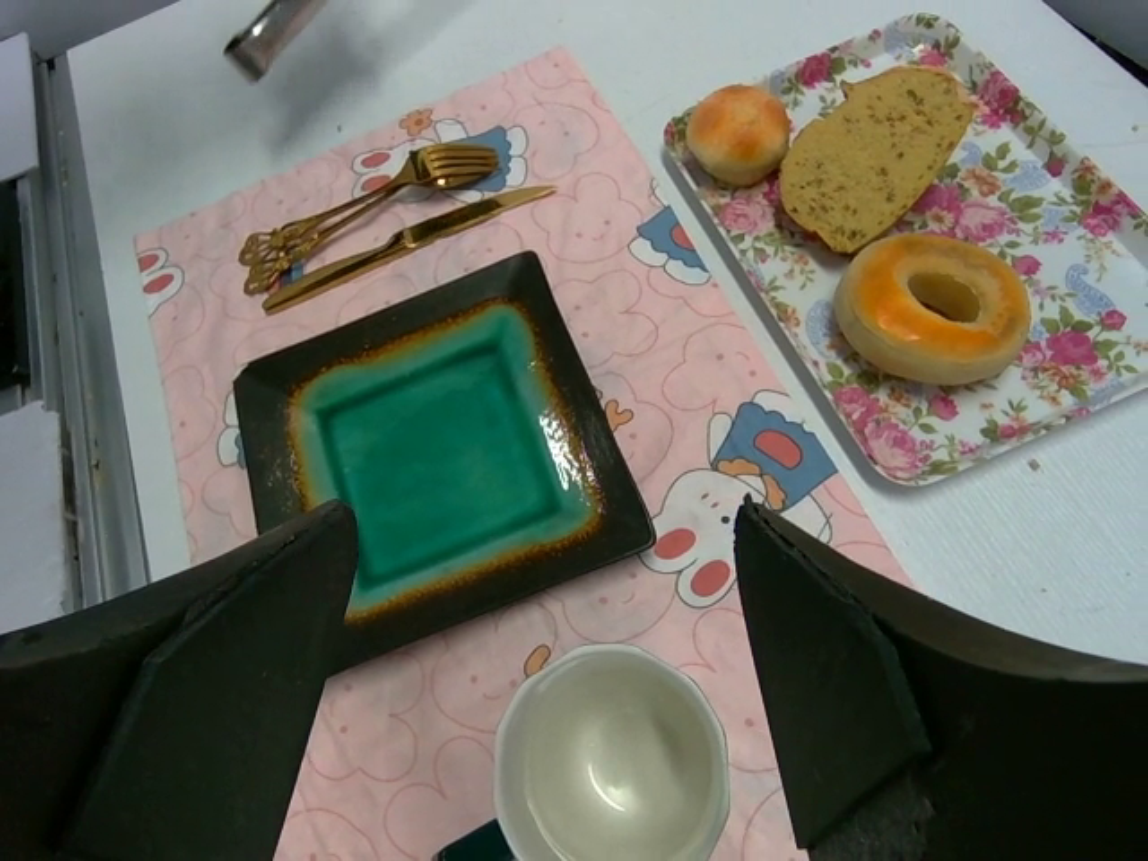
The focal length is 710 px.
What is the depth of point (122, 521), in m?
0.440
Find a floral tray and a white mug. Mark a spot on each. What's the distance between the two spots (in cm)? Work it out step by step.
Floral tray: pixel (1059, 234), depth ≈ 41.1 cm
White mug: pixel (610, 772), depth ≈ 26.9 cm
Offset in the image plane ≈ 37.0 cm
Depth offset = 41.1 − 26.9 = 14.2 cm
Distance = √(offset in the image plane² + depth offset²) = √(37.0² + 14.2²) = 39.6 cm
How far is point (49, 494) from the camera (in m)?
0.453
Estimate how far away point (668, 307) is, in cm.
43.5
